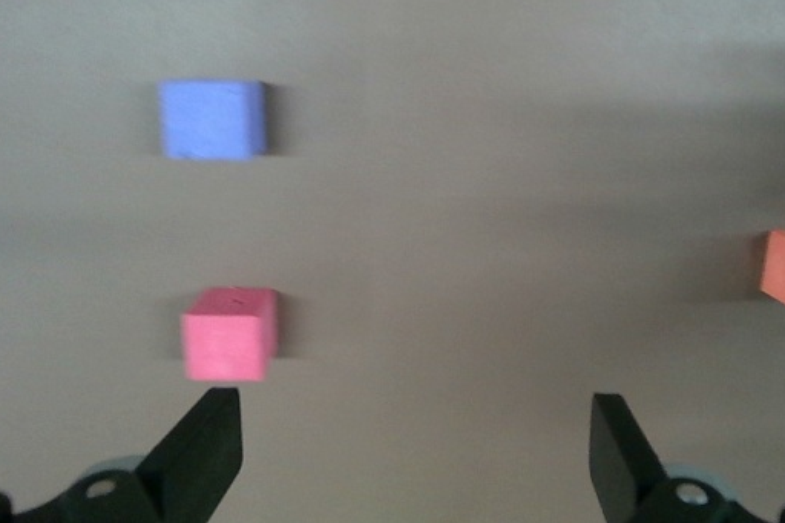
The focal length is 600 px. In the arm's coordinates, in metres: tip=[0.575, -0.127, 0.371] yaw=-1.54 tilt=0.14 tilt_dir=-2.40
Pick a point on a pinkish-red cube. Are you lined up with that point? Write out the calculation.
Pinkish-red cube: at (229, 325)
Going straight down, the gripper lands at: (404, 191)
Gap right in the picture ≈ -0.147 m
Gap up in the picture ≈ -0.097 m
Picture right, in the arm's axes = (cos(yaw), sin(yaw)) = (cos(-1.54), sin(-1.54)) = (0.031, -1.000)
Picture up, in the arm's axes = (-sin(yaw), cos(yaw)) = (1.000, 0.031)
Move = gap right × picture right + gap up × picture up = -0.147 × (0.031, -1.000) + (-0.097) × (1.000, 0.031) = (-0.102, 0.144) m
New position = tip + move = (0.575, -0.127) + (-0.102, 0.144) = (0.473, 0.017) m
Distance to move = √((-0.102)² + 0.144²) = 0.176 m
Lined up (within 0.02 m)? 0.176 ≥ 0.02, so no
